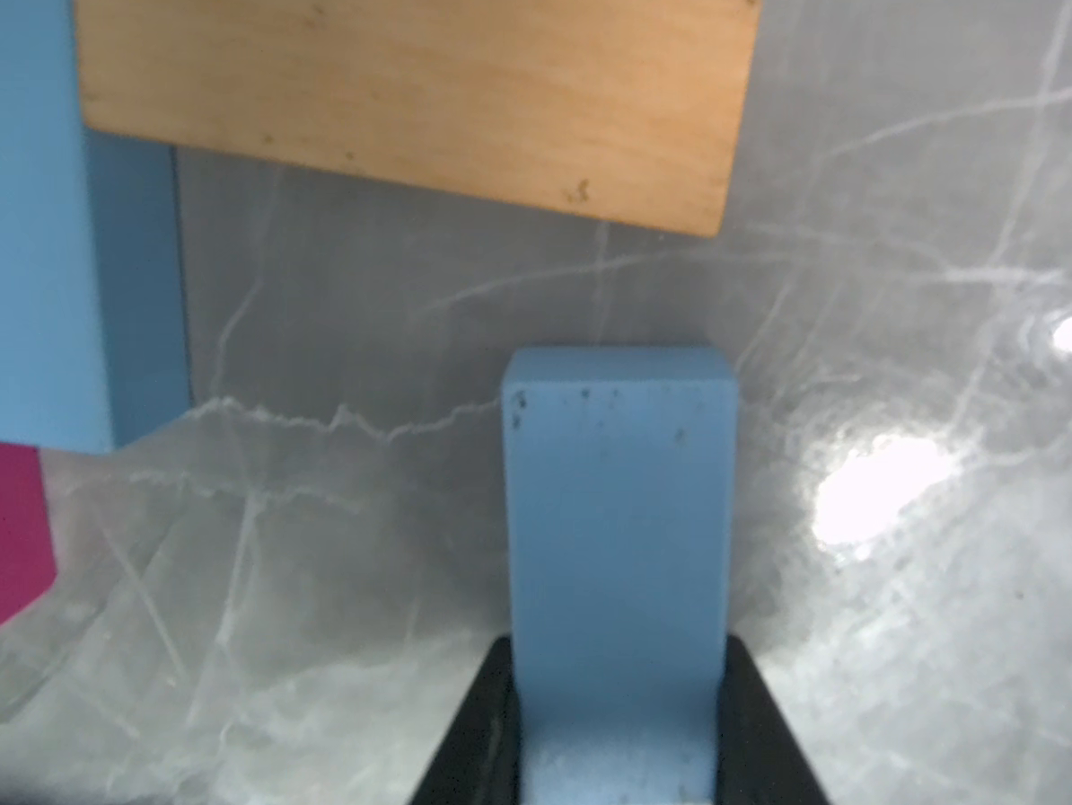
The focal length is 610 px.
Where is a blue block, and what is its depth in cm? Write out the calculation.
Position in the image: (619, 420)
Edges: (511, 578), (727, 578)
Size in the image = 727 - 511 = 216 px
Real size ≈ 2.8 cm
Distance = focal length · real size / size in the image = 610 · 2.8 / 216 = 7.9 cm
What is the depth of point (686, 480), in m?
0.075
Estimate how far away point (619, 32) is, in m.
0.065
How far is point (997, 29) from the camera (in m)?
0.075
